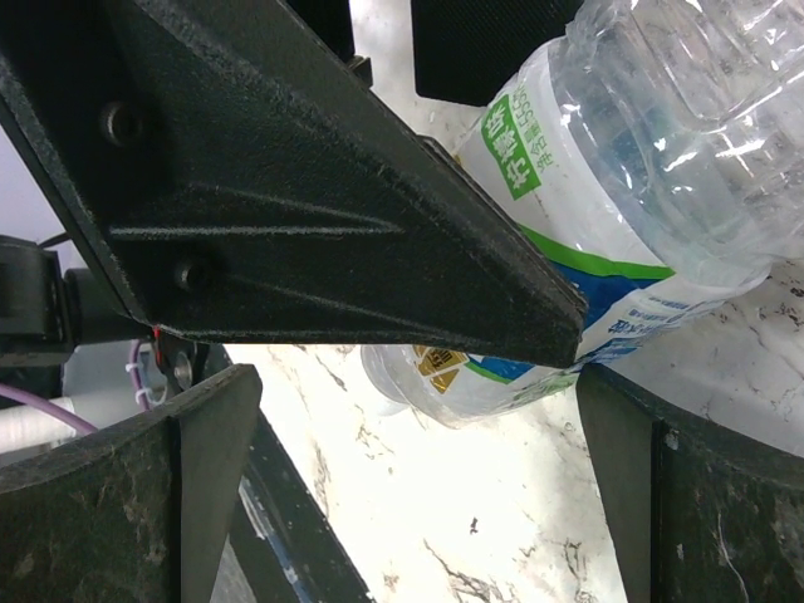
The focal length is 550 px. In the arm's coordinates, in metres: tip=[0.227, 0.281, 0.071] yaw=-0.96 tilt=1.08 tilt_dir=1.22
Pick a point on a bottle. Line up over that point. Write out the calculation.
Bottle: pixel (711, 135)
Going straight down, the gripper lands at: (415, 372)
Offset right in the picture ≈ 0.075 m
Offset up in the picture ≈ 0.051 m
Picture right, in the arm's axes = (cos(yaw), sin(yaw)) = (cos(-0.96), sin(-0.96)) = (0.574, -0.819)
Picture up, in the arm's axes = (-sin(yaw), cos(yaw)) = (0.819, 0.574)
Move = offset right × picture right + offset up × picture up = 0.075 × (0.574, -0.819) + 0.051 × (0.819, 0.574) = (0.085, -0.032) m
Target = tip + move = (0.227, 0.281) + (0.085, -0.032) = (0.312, 0.249) m
Length of the move = √(0.085² + (-0.032)²) = 0.091 m
Lined up before the move (within 0.02 m)? 0.091 ≥ 0.02, so no
